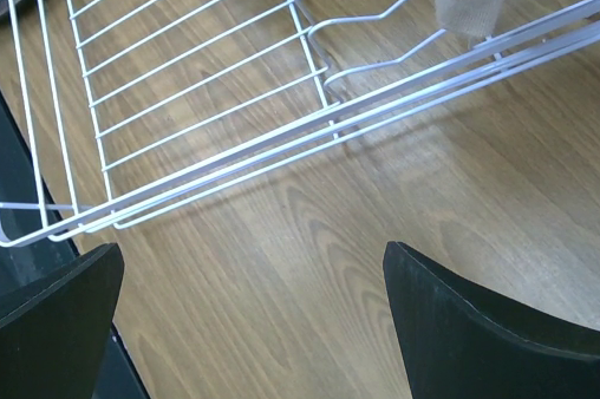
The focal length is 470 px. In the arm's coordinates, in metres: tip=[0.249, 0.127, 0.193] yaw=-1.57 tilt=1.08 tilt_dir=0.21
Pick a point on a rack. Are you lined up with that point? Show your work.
Rack: at (212, 142)
Spot straight below the gripper: (357, 263)
Gap right in the picture ~ -0.110 m
Gap up in the picture ~ 0.096 m
Picture right, in the arm's axes = (cos(yaw), sin(yaw)) = (cos(-1.57), sin(-1.57)) = (0.001, -1.000)
Picture up, in the arm's axes = (-sin(yaw), cos(yaw)) = (1.000, 0.001)
Move = gap right * picture right + gap up * picture up = -0.110 * (0.001, -1.000) + 0.096 * (1.000, 0.001) = (0.096, 0.110) m
Goal = tip + move = (0.249, 0.127) + (0.096, 0.110) = (0.345, 0.237) m
Distance to move = sqrt(0.096**2 + 0.110**2) = 0.146 m
Lined up (within 0.02 m)? 0.146 >= 0.02, so no
